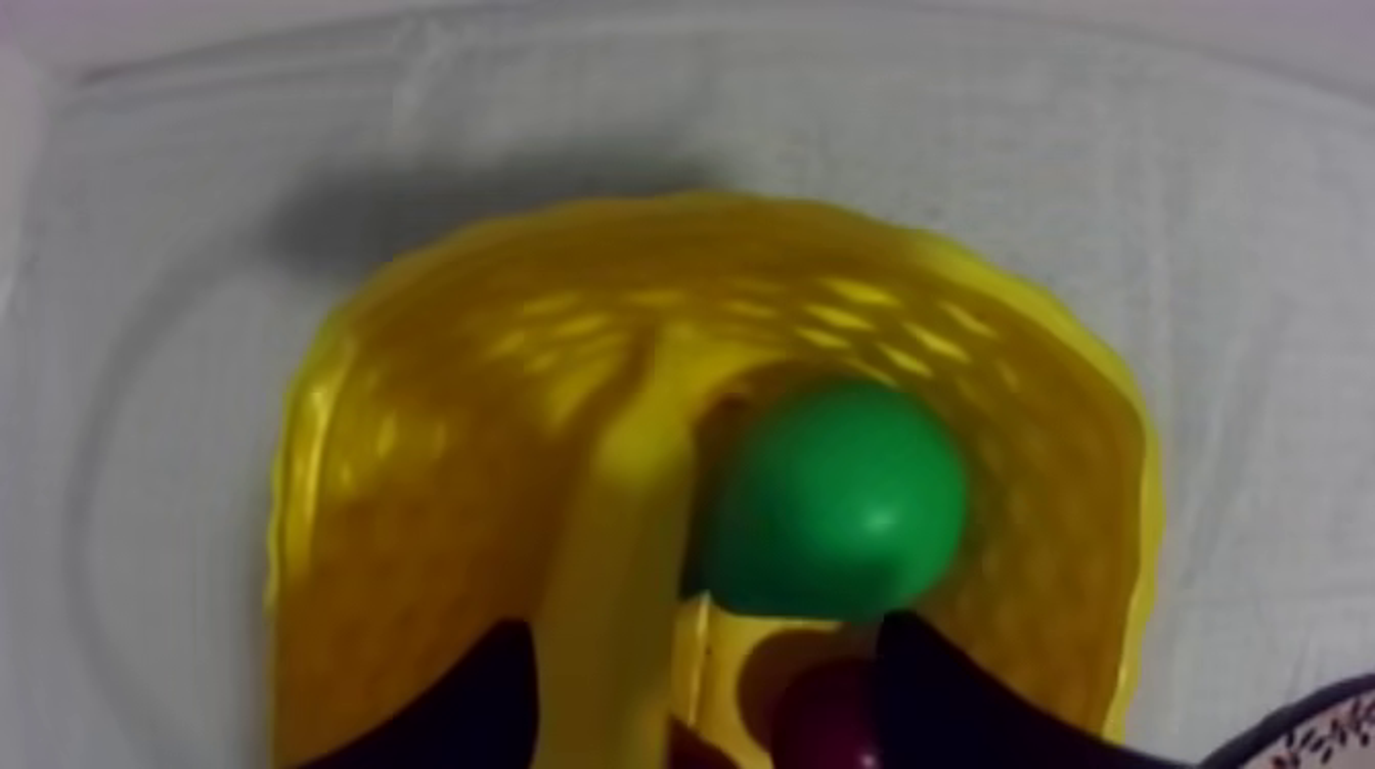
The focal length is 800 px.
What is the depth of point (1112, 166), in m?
0.274
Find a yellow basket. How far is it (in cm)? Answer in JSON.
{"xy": [410, 450], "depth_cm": 20.4}
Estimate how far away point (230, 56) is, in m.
0.299
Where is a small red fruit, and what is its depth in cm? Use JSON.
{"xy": [829, 720], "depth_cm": 21.8}
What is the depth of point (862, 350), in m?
0.216
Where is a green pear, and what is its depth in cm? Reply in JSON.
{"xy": [839, 502], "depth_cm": 20.4}
